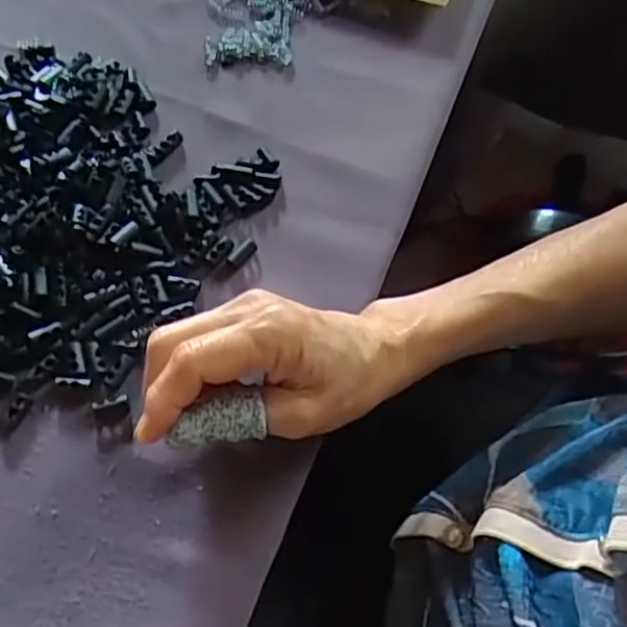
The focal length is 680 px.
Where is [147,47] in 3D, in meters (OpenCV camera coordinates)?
(-0.109, -0.174, 0.450)

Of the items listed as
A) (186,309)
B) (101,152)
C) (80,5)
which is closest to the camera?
(186,309)

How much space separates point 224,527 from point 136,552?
1.67 inches

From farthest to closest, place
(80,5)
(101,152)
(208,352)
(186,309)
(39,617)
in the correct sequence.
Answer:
(80,5) > (101,152) > (186,309) > (39,617) > (208,352)

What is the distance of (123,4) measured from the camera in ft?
1.516

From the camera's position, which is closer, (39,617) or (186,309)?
(39,617)

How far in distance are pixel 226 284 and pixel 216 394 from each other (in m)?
0.104

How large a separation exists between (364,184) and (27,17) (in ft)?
0.812

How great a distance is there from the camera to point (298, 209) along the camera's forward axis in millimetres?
404

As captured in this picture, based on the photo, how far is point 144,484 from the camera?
333 mm

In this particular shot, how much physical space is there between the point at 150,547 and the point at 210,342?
115mm

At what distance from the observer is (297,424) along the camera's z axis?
295mm

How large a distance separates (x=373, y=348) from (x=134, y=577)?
155 mm

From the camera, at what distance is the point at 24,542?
1.051 feet

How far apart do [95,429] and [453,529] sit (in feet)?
0.617

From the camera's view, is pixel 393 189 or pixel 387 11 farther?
pixel 387 11

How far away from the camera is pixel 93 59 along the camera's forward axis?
17.37 inches

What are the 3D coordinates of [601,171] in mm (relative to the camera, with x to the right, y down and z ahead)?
(332, -164, 799)

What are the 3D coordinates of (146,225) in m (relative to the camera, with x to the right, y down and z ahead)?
(-0.094, -0.049, 0.381)

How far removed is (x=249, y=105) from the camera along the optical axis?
0.433 meters

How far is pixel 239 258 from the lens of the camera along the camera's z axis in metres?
0.382

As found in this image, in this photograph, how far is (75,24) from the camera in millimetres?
449

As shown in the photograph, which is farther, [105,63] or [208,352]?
[105,63]
